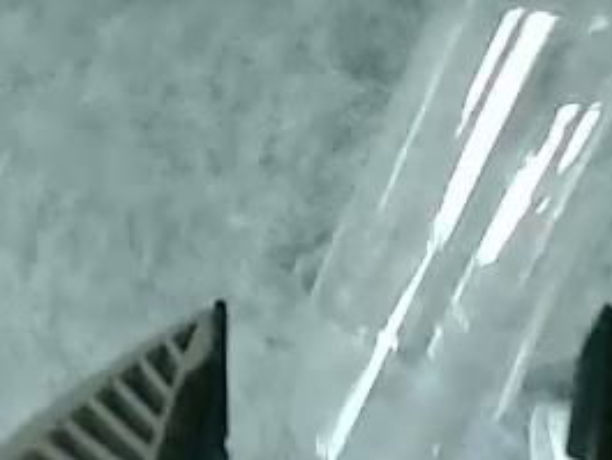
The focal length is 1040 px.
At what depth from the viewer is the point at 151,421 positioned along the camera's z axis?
0.11 meters

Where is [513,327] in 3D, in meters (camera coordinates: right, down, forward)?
(0.044, 0.021, 0.220)

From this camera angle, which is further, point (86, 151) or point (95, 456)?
point (86, 151)

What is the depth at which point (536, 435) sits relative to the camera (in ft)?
0.75

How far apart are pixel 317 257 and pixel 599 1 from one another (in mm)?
84

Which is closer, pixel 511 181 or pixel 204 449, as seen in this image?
pixel 204 449

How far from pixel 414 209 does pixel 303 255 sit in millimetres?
31

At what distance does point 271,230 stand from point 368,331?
0.105ft

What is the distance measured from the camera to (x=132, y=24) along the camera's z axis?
229 millimetres

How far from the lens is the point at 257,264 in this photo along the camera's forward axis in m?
0.24

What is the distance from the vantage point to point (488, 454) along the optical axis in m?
0.24

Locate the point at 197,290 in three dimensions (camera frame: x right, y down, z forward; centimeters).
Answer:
(-2.6, 1.4, 25.2)

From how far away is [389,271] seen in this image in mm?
225

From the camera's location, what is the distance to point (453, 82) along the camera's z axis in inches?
8.08

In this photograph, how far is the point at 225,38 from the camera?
0.23 metres

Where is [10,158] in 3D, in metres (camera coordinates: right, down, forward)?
(-0.071, -0.017, 0.253)

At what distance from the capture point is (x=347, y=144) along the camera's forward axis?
222 millimetres

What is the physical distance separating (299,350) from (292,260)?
22 millimetres

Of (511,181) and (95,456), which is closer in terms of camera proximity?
(95,456)

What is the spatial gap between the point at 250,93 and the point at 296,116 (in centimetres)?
1.2
